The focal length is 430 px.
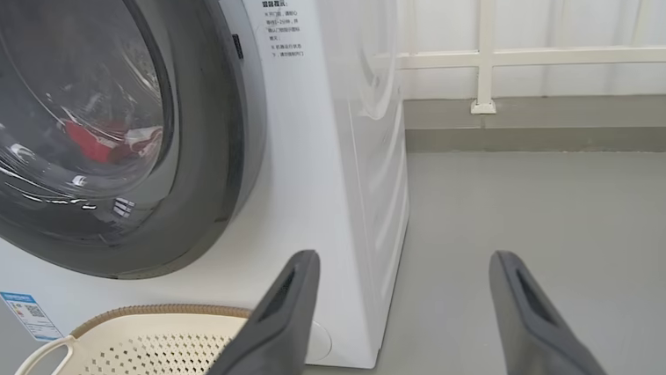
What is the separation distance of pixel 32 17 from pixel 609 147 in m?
1.100

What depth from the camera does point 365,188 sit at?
1.672 feet

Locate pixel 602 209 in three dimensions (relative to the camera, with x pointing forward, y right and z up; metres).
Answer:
(0.795, 0.534, -0.043)

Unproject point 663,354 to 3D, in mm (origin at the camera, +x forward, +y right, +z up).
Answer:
(519, 443, -225)

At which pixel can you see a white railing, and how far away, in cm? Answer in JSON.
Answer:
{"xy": [664, 55], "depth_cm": 94.1}

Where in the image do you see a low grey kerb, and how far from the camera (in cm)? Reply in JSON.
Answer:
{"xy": [664, 122], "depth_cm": 92.6}

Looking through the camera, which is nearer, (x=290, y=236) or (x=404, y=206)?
(x=290, y=236)

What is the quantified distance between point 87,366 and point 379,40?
55.4cm

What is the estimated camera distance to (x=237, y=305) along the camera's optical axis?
1.851 feet

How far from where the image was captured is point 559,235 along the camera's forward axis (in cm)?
75.8

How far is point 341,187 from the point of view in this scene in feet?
1.422

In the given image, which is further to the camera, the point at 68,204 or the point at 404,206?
the point at 404,206

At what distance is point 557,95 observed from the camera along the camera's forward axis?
115.0cm

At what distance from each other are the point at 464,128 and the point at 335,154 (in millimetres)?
723

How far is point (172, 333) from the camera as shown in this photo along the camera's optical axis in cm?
59.9

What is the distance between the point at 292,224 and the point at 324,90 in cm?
15.7

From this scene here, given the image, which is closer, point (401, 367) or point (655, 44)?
point (401, 367)

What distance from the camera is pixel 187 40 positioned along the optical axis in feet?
1.152

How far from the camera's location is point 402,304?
0.692 metres
